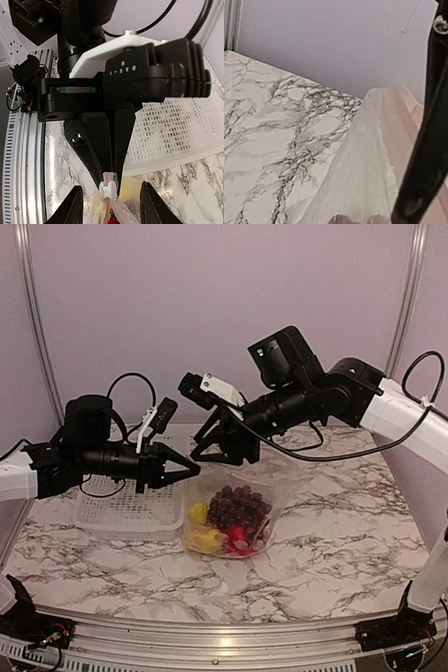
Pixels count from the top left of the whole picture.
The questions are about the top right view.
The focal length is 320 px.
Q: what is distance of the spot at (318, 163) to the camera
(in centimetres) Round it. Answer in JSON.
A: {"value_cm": 54}
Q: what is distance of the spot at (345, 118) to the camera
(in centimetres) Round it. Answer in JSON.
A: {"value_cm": 67}
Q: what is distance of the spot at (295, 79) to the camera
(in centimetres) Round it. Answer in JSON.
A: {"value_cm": 77}
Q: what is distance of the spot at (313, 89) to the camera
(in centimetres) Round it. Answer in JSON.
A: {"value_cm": 75}
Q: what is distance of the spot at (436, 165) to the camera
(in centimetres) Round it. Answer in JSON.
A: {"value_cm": 6}
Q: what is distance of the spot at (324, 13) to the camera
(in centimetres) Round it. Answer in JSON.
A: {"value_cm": 73}
